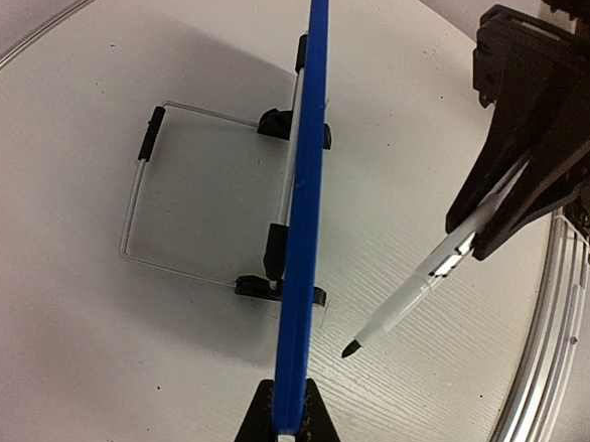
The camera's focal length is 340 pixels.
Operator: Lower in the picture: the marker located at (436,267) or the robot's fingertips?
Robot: The robot's fingertips
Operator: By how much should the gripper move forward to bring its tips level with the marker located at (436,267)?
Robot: 0.027m
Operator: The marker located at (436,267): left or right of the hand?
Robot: Right
